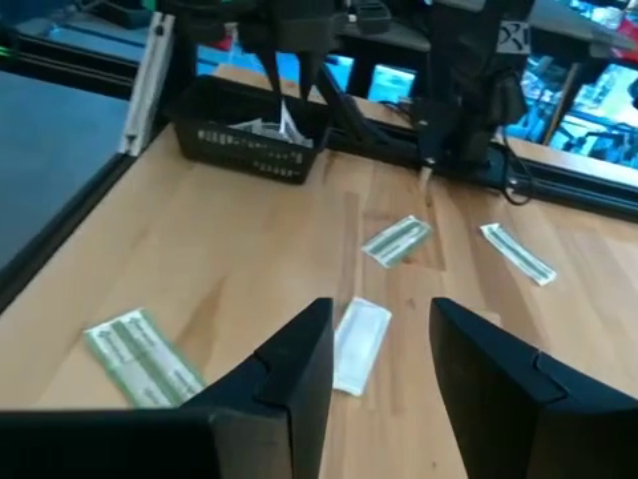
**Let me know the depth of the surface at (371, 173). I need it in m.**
0.512

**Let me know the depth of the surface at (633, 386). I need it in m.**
0.337

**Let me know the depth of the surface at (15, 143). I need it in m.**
1.671

